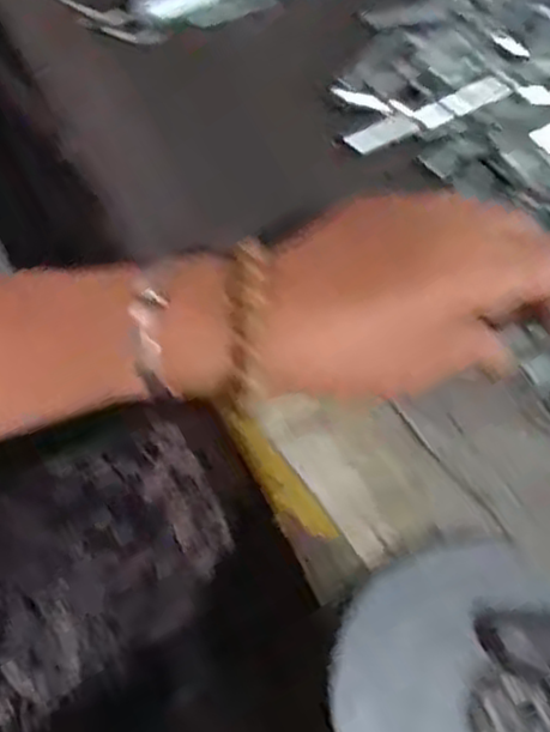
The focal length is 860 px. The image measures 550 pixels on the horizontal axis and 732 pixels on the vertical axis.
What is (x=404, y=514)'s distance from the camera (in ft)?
1.217

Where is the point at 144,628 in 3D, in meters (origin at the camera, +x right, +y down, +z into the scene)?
(-0.069, 0.132, 0.453)

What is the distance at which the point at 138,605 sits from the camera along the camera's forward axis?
450mm

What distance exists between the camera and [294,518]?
35.8 cm

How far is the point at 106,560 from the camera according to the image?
444 mm

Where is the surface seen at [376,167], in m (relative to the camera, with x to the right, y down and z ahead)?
(0.051, -0.104, 0.445)

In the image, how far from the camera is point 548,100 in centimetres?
43.0

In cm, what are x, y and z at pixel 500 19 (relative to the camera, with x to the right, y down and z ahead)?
(11.6, -18.3, 45.0)

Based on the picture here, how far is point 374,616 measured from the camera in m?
0.352

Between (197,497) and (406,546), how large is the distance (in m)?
0.126

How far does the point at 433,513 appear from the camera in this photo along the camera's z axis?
0.371m

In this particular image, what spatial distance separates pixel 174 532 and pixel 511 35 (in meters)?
0.307

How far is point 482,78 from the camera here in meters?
0.437

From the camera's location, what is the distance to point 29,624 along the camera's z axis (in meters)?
0.437
